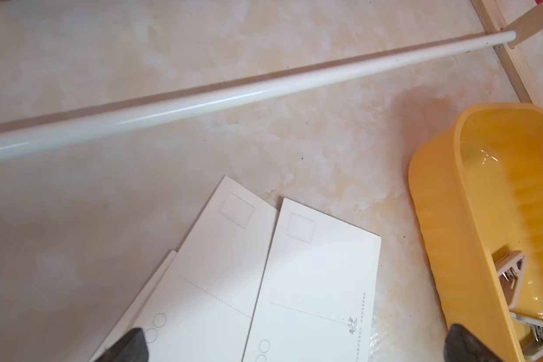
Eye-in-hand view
Operator: How far are the pincers' tips from the postcards near (287, 302) (cm)?
Robot: 11.4 cm
